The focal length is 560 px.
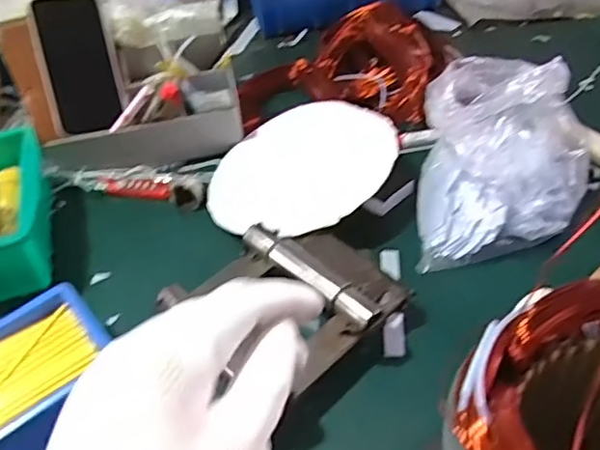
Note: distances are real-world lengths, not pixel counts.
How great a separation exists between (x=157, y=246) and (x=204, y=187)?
92 millimetres

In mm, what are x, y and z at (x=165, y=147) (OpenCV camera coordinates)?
(-153, -88, 641)

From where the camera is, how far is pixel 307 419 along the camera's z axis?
1.333ft

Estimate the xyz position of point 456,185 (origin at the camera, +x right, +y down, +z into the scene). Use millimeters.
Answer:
(144, -36, 521)

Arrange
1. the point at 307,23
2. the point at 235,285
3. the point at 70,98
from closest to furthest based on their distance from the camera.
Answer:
the point at 235,285 < the point at 70,98 < the point at 307,23

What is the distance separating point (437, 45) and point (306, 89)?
172mm

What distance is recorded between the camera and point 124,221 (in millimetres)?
622

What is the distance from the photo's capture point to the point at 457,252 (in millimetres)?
495

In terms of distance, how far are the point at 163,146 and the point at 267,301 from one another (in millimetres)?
443

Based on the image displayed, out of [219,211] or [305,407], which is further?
[219,211]

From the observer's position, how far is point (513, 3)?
0.85m

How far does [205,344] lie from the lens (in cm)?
21.2

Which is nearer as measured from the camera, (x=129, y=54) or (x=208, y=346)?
(x=208, y=346)

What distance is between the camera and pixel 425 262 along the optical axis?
50.4cm

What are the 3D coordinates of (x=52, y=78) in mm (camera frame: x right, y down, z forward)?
(-261, -154, 597)

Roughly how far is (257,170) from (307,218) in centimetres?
11.0

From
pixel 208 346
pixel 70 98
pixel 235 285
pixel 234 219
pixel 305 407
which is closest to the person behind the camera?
pixel 208 346

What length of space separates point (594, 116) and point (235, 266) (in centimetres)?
70.5

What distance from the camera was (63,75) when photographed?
601mm

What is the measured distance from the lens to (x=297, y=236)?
50.3cm

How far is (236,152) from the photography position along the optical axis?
2.046 feet

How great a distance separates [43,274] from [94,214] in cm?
11.3

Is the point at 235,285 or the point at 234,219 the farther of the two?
the point at 234,219
